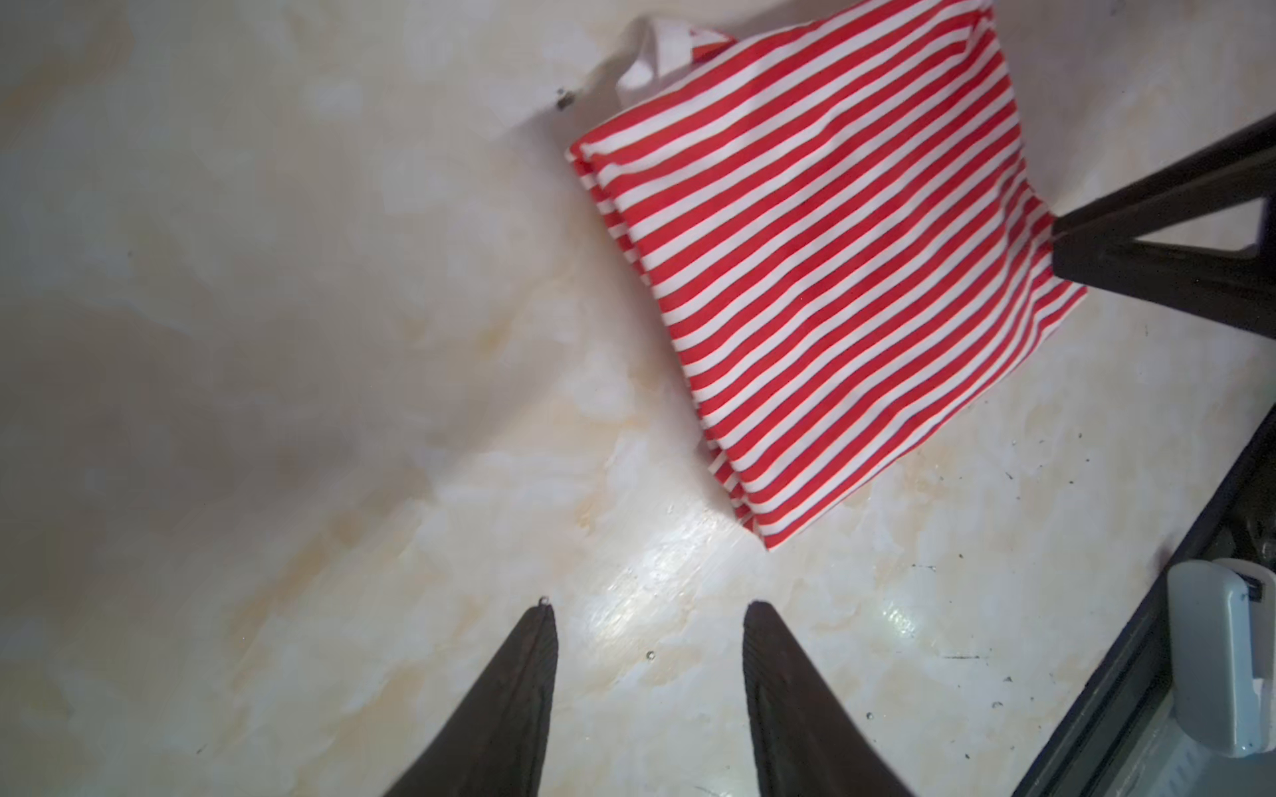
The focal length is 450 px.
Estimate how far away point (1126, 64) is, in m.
0.256
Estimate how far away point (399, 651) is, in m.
0.157
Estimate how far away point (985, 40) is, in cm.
18.6
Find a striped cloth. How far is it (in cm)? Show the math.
Pixel: (821, 208)
Endpoints: (759, 37), (939, 425)
Size in the image = √((939 - 759)² + (425 - 37)²) = 428 px
True size ≈ 15.6 cm
Distance from the camera = focal length · true size / size in the image = 450 · 15.6 / 428 = 16.4 cm
